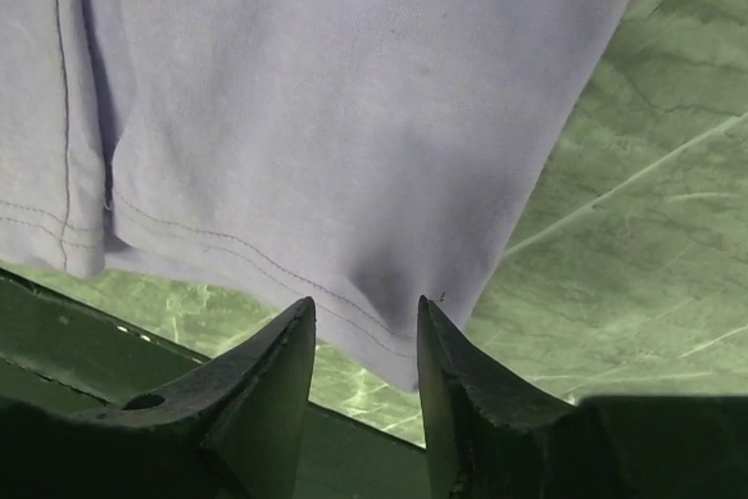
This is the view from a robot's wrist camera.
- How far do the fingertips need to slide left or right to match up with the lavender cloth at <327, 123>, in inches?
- left 0.5 inches
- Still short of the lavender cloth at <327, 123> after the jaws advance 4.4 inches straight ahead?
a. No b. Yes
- a
